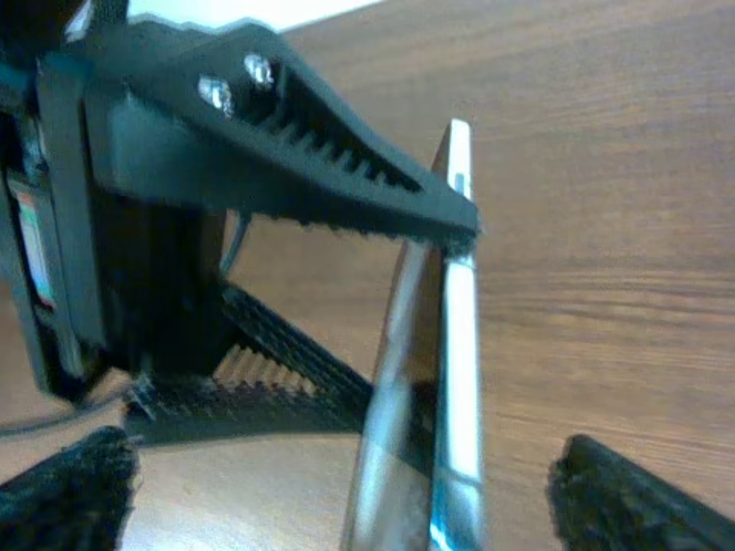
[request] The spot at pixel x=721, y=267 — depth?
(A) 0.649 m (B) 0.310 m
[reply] (B) 0.310 m
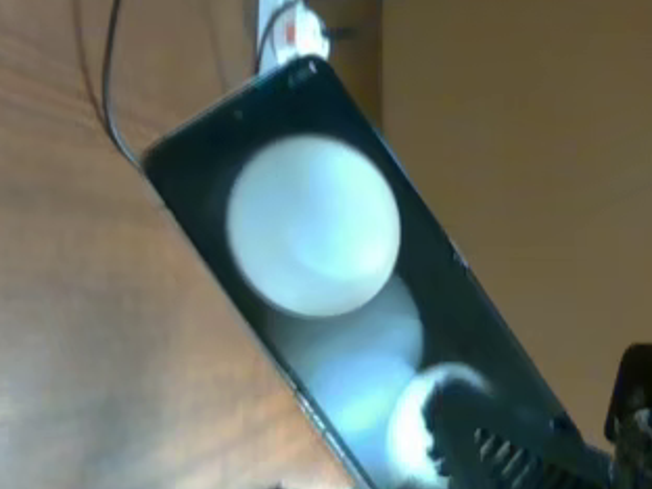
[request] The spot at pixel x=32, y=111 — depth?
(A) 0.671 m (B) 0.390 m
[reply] (B) 0.390 m
